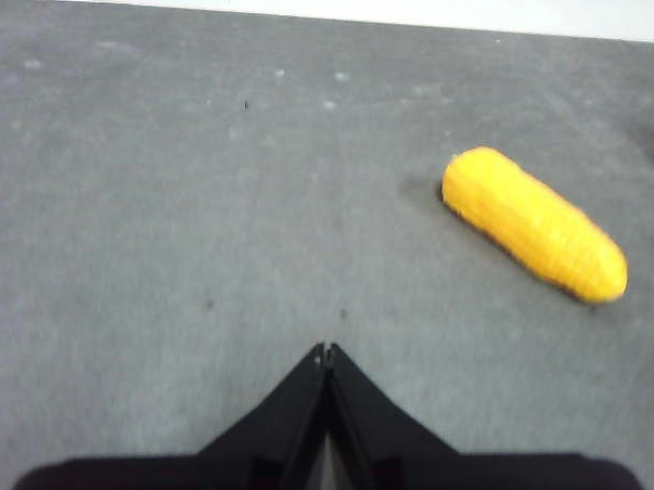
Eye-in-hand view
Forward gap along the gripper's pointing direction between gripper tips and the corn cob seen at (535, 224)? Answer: 167 millimeters.
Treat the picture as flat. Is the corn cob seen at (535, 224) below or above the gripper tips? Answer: Above.
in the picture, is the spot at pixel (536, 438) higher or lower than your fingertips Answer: Lower.
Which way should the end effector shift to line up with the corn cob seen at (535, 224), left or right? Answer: Right.
